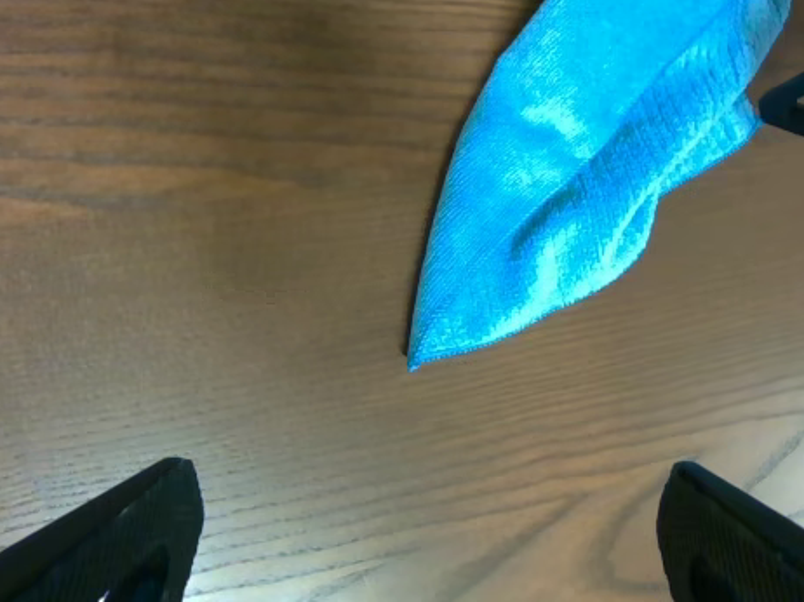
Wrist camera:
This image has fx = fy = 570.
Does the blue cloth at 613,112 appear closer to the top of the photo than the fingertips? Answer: yes
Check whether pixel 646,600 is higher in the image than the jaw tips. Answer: no
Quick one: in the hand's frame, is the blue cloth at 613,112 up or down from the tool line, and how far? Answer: 0.026 m up
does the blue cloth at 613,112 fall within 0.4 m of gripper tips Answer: yes
